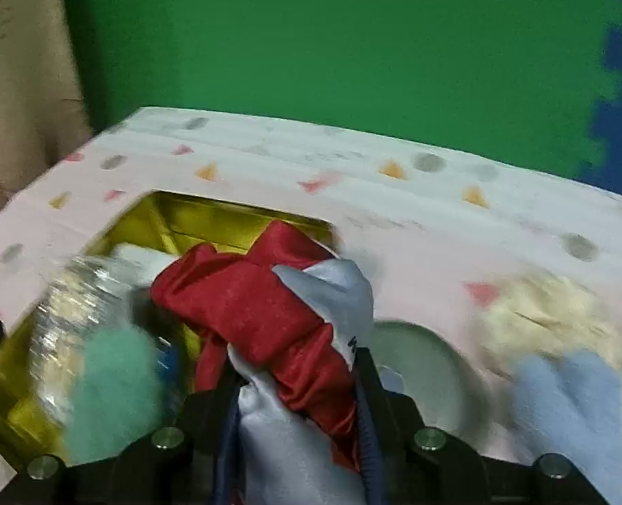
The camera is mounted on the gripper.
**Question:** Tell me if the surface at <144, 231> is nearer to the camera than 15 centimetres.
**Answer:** No.

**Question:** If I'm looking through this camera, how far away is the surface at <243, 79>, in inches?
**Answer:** 19.9 inches.

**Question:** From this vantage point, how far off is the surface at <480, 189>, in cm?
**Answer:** 36.2 centimetres.

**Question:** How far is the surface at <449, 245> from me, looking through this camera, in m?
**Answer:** 0.318 metres.

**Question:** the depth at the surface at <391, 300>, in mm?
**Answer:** 287 millimetres.

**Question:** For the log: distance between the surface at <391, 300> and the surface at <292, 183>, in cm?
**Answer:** 16.8 centimetres.

